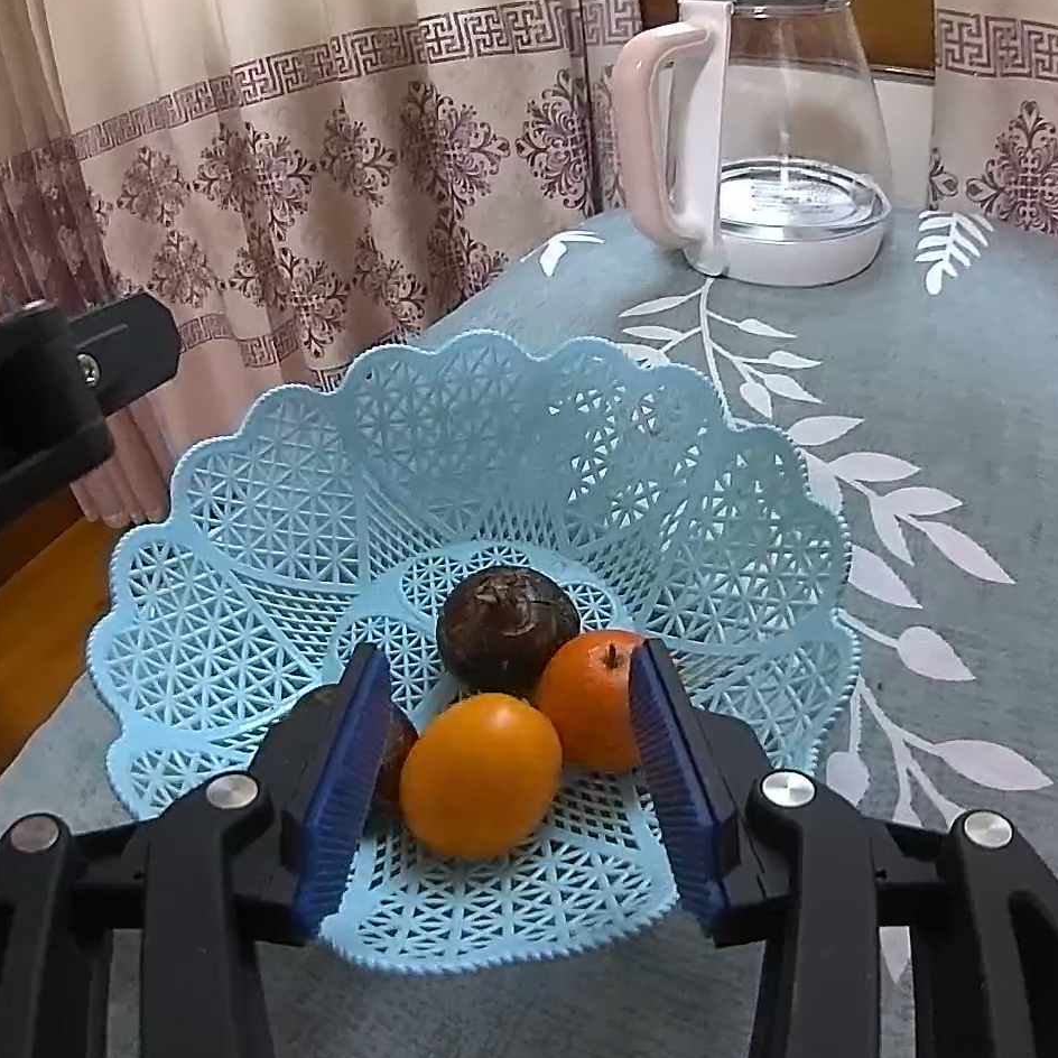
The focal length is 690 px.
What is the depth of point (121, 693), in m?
0.163
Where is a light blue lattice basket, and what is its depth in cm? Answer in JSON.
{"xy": [248, 596], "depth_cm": 22.3}
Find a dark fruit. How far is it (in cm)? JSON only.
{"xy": [506, 630], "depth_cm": 19.5}
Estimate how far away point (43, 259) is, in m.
1.071
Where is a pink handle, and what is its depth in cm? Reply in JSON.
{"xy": [639, 127], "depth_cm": 32.6}
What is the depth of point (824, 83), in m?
0.329
